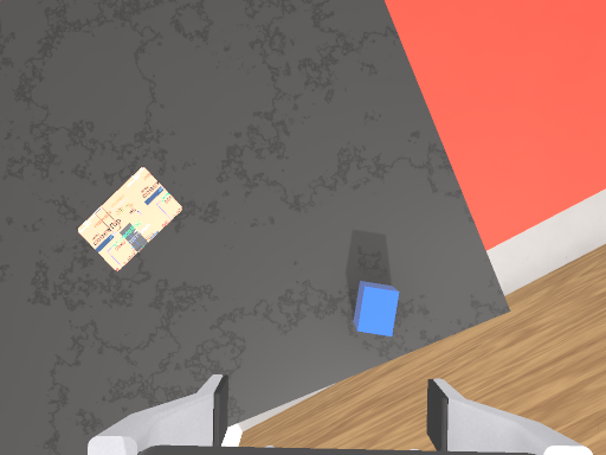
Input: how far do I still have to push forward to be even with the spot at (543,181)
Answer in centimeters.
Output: About 23 cm.
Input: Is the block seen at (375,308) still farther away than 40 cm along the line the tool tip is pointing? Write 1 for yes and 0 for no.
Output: 0
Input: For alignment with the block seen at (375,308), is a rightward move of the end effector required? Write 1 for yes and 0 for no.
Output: 1
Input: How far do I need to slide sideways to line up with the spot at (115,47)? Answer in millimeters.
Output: 182 mm left, more or less.
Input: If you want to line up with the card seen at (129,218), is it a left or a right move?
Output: I'm going with left.
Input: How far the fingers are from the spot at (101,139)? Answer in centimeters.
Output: About 33 cm from the spot at (101,139).
